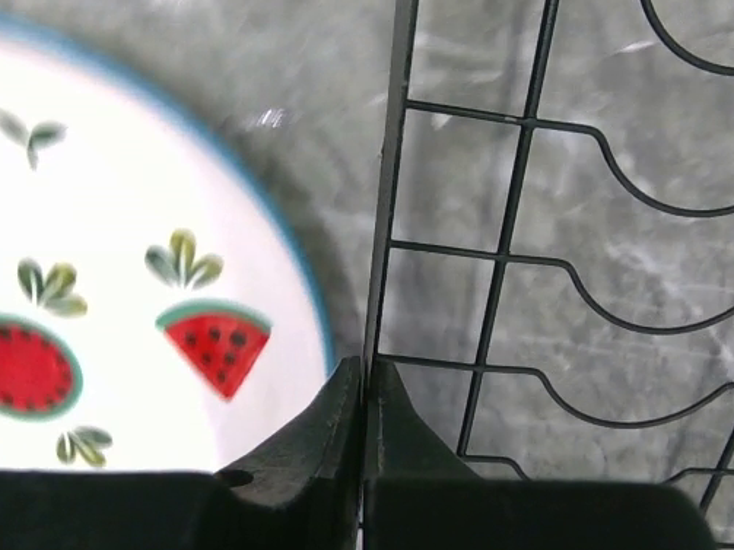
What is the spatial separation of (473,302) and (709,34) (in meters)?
0.100

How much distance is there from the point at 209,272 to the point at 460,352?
86 millimetres

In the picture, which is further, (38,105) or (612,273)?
(612,273)

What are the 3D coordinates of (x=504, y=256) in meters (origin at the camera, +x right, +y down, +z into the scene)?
(0.043, -0.006, 0.181)

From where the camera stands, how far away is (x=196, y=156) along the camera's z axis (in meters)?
0.156

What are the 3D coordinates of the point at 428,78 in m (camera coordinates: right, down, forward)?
(0.017, -0.054, 0.160)

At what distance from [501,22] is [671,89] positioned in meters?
0.053

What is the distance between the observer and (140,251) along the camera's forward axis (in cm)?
17.2

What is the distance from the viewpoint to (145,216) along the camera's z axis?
167 millimetres

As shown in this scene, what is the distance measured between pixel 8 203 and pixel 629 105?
0.587 feet

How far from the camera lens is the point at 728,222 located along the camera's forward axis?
0.176 m

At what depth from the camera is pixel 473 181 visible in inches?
6.75

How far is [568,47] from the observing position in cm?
15.6

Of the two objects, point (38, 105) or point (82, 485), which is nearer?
point (82, 485)

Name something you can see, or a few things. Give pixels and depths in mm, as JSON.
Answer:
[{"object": "plate", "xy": [83, 244], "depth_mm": 171}]

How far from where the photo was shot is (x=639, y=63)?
0.157m

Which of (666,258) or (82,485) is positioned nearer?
(82,485)

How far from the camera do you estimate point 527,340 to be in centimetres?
19.4
